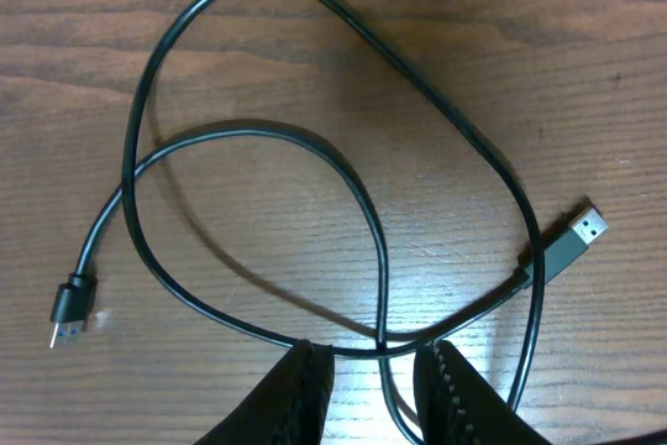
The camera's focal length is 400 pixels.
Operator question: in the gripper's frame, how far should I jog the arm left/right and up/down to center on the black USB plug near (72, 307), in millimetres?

To line the gripper up with the black USB plug near (72, 307) in its own frame, it should move 147 millimetres to the left and 50 millimetres down.

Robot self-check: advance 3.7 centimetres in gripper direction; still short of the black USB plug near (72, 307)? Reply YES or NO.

YES

